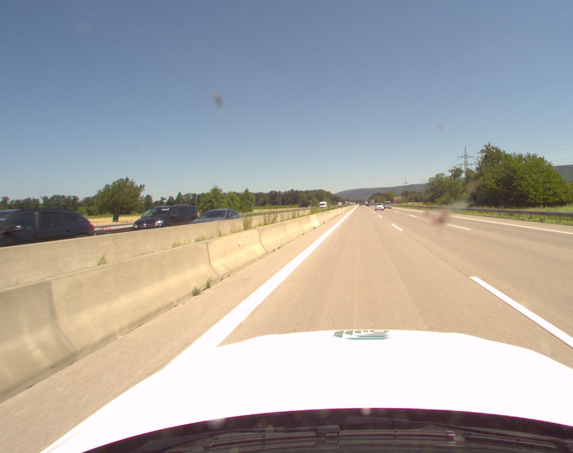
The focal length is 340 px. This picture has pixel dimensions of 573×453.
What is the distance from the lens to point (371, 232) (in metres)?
16.9

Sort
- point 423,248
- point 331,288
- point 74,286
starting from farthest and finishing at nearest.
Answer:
point 423,248 > point 331,288 > point 74,286

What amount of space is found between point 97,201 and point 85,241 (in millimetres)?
65680

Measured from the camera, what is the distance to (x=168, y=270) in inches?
237

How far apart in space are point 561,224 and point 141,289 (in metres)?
22.3

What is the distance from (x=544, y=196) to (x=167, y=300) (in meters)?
57.5

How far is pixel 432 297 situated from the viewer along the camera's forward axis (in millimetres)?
5112

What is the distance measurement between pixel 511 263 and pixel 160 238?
8979 mm

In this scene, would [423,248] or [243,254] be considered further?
[423,248]

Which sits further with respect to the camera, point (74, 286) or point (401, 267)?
point (401, 267)

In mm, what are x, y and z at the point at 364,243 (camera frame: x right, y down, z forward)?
(3001, 627, 12651)

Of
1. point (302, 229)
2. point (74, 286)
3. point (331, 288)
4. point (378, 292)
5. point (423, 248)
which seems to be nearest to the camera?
point (74, 286)

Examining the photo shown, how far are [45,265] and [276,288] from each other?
3801 millimetres

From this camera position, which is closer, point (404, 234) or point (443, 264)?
point (443, 264)

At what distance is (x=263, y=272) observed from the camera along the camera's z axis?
8064 mm

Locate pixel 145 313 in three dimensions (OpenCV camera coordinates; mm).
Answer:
(-1781, 1113, 5137)

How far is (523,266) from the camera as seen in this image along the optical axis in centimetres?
694

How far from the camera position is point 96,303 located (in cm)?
457

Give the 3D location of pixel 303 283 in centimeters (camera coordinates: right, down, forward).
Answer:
(38, 107, 673)

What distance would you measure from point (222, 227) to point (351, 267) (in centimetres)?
717

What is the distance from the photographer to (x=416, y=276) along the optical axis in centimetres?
668

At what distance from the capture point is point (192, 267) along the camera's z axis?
6756mm

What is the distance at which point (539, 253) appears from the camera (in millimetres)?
8493
